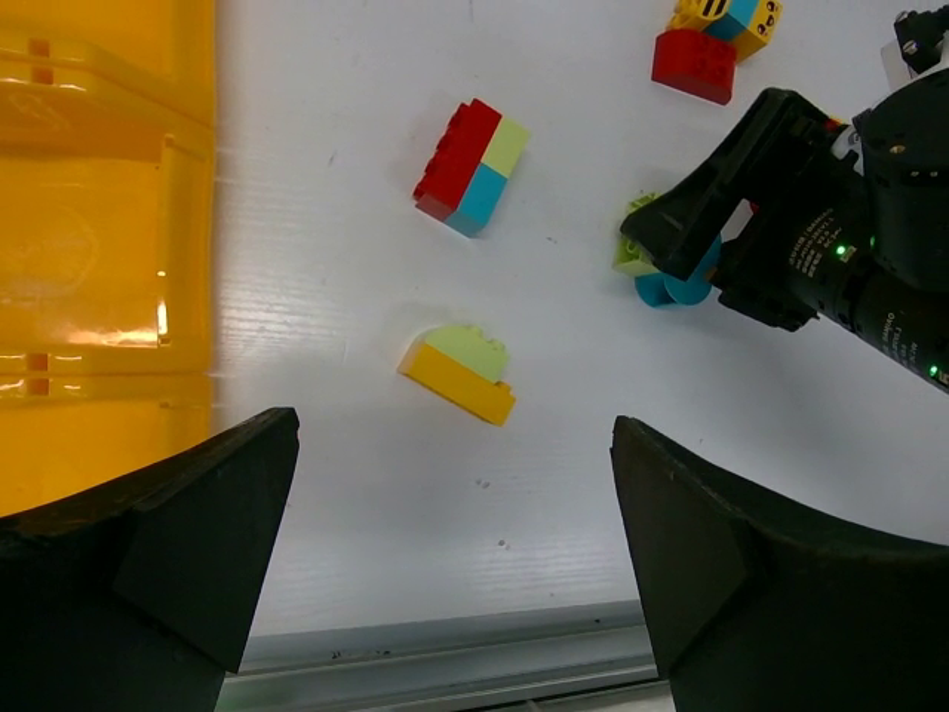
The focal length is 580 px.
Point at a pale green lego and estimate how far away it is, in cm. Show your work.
Position in the image: (463, 341)
Endpoints: (438, 327), (504, 367)
Apparent size = sqrt((504 - 438)^2 + (367 - 327)^2) = 77 px
Physical size ≈ 4.4 cm
Depth = focal length * physical size / apparent size = 580 * 4.4 / 77 = 33.1 cm
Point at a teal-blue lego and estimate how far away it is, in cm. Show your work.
Position in the image: (485, 186)
Endpoints: (459, 232), (496, 172)
Apparent size = sqrt((496 - 459)^2 + (232 - 172)^2) = 70 px
Physical size ≈ 4.0 cm
Depth = focal length * physical size / apparent size = 580 * 4.0 / 70 = 33.1 cm
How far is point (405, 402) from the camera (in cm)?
34.8
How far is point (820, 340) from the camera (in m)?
0.45
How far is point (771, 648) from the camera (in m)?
0.07
